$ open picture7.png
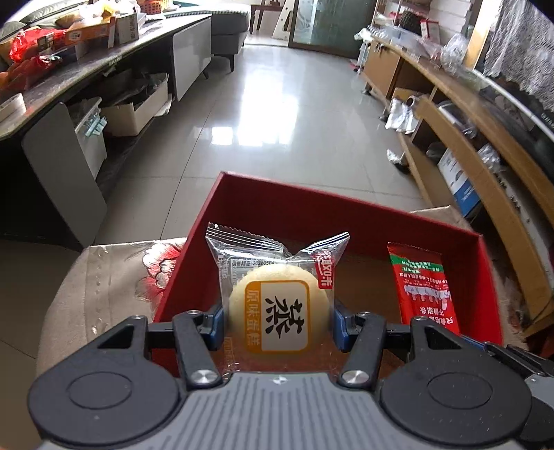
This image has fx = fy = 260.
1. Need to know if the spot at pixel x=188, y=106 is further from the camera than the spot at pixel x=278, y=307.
Yes
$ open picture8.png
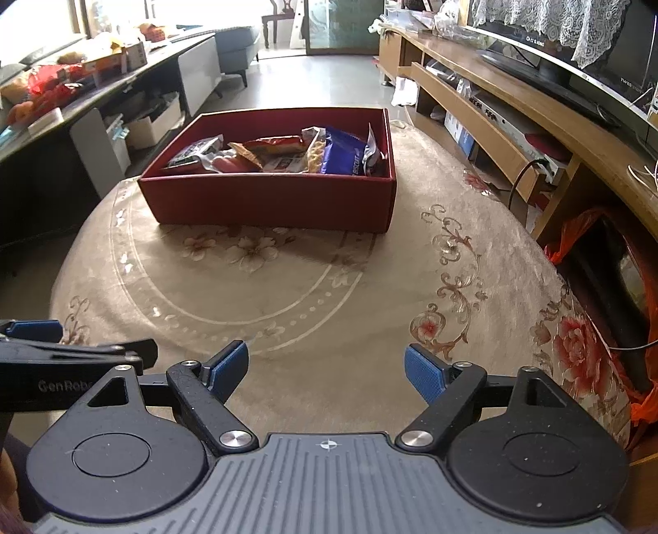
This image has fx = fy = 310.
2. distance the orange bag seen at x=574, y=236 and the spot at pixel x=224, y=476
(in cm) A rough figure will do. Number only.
50
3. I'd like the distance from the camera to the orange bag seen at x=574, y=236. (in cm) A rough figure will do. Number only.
35
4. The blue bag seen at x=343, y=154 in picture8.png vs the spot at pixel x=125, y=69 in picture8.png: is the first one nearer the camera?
Yes
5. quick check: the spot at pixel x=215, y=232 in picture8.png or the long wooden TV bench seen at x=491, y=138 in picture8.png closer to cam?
spot at pixel x=215, y=232 in picture8.png
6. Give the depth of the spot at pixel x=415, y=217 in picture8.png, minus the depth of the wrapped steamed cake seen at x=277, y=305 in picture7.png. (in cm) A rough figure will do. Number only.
22
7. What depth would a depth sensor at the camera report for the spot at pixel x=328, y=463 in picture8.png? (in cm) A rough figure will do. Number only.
5
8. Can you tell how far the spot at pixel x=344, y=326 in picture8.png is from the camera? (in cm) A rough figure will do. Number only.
25
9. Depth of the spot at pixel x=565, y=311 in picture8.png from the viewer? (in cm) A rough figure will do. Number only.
25
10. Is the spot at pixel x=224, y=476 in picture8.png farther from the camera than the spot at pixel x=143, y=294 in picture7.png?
No
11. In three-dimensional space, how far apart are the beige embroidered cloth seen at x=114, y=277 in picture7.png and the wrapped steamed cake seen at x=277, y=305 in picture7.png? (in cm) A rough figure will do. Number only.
20
